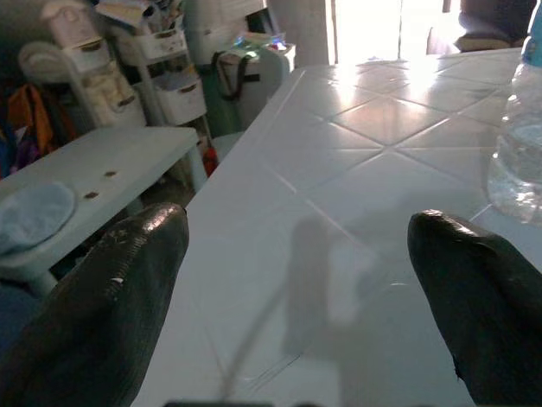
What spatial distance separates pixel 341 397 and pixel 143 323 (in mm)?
104

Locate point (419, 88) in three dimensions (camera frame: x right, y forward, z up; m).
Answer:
(0.201, 0.469, 0.156)

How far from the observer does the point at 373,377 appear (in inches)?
5.77

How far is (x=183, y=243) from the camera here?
103 mm

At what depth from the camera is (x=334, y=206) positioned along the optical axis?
0.26 meters

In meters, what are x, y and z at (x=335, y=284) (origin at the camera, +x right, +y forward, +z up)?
(0.036, 0.193, -0.045)

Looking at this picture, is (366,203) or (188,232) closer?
(188,232)

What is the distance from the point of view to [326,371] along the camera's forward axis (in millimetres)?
152

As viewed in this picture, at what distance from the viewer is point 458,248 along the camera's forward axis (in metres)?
0.08

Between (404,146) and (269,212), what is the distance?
15.3cm

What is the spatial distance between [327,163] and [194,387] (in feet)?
0.71

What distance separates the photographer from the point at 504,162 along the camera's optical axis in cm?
20.8

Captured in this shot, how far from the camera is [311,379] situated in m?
0.15

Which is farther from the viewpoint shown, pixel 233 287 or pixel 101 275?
pixel 233 287

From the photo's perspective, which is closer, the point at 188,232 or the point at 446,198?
the point at 188,232

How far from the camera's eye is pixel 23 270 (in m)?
0.70

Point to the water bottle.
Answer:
(522, 141)

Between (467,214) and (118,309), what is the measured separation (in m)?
0.23
